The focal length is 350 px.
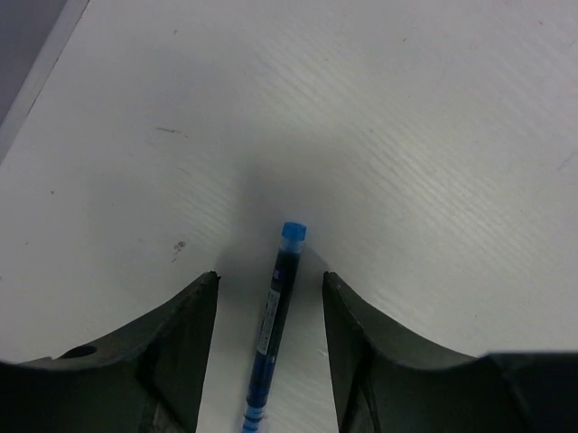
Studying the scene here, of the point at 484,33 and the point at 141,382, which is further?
the point at 484,33

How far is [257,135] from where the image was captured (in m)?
0.138

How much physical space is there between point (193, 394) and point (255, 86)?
0.108 meters

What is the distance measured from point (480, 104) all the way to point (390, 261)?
0.228 ft

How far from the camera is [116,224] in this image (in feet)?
0.489

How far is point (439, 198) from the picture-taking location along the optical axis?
0.458ft

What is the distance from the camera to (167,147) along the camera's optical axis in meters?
0.141

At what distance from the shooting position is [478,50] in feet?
0.418

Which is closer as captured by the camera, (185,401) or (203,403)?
(185,401)

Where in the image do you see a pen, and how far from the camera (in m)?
(274, 325), 0.151 m

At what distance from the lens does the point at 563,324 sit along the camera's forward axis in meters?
0.149

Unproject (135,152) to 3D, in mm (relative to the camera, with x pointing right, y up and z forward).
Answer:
(-65, 27, 142)

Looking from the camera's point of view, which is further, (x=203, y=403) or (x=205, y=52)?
(x=203, y=403)

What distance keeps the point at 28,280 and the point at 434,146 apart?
184mm

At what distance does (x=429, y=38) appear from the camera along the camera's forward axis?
12.7 centimetres

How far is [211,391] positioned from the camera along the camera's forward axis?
0.165m

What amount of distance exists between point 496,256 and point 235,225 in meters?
0.108

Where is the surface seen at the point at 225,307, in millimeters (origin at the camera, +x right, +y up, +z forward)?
(-30, -39, 155)

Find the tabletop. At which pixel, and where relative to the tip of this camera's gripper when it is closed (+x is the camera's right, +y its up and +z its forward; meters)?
(406, 135), offset (0.051, 0.057, -0.013)
